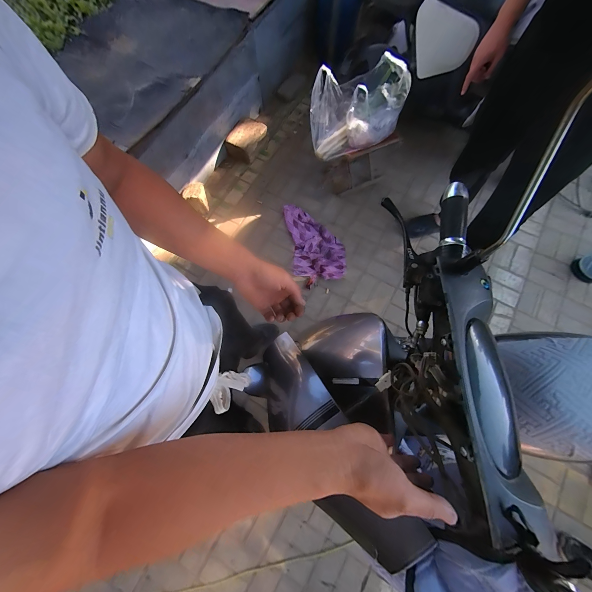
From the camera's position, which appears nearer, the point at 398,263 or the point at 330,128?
the point at 330,128

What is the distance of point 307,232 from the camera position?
1457 mm

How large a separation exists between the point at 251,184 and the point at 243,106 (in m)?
0.474

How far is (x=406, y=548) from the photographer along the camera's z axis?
297 mm

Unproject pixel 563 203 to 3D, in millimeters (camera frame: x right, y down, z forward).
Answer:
(1578, -547, 1471)

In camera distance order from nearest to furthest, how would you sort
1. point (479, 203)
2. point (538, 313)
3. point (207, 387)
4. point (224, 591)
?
point (207, 387) → point (224, 591) → point (538, 313) → point (479, 203)

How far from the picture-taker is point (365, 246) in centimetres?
145.2

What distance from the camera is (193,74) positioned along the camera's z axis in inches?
48.17

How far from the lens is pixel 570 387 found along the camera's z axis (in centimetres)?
52.9

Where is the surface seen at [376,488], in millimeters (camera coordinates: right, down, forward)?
(75, 179, 232)

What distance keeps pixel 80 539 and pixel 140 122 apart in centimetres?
154.3

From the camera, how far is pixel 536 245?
142.1cm

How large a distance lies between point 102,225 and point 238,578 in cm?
145.0

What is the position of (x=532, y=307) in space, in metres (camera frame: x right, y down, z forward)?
(1.228, 0.057, 1.293)

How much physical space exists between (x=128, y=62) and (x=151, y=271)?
1.686 m

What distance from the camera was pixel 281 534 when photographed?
104.9 centimetres

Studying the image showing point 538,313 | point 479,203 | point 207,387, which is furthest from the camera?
point 479,203

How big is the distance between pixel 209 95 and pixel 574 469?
247.5 centimetres

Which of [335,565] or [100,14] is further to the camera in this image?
[100,14]

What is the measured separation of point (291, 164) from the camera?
164.8 centimetres

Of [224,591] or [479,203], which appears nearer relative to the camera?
[224,591]

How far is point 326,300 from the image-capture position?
4.475ft

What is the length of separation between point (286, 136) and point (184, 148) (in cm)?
75.9
